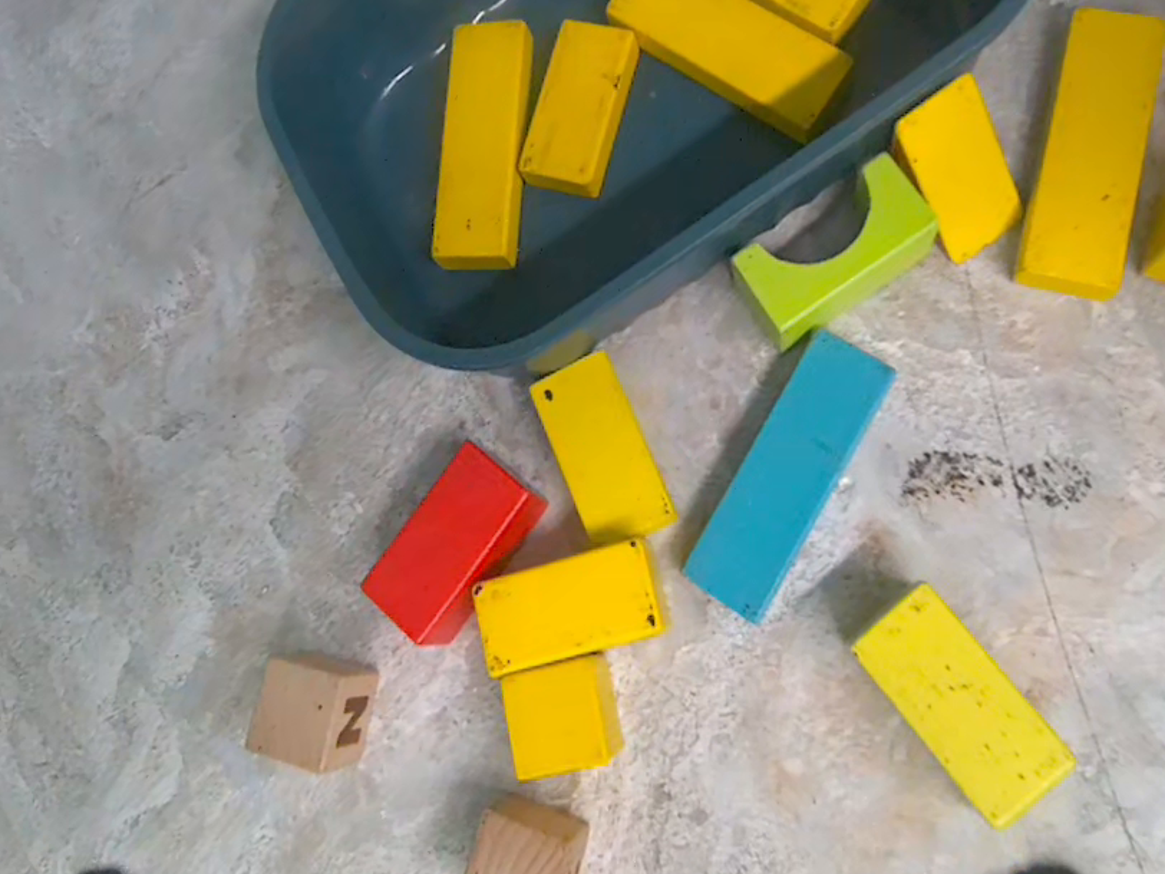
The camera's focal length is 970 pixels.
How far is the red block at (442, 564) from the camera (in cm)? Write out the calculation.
Real size ≈ 5.9 cm
Endpoints: (398, 627), (509, 472)
Size in the image = √((509 - 398)² + (627 - 472)²) = 191 px
Depth = focal length × real size / size in the image = 970 × 5.9 / 191 = 30.0 cm
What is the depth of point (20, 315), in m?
0.410
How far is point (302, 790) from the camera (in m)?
0.337
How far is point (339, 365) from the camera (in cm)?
37.0
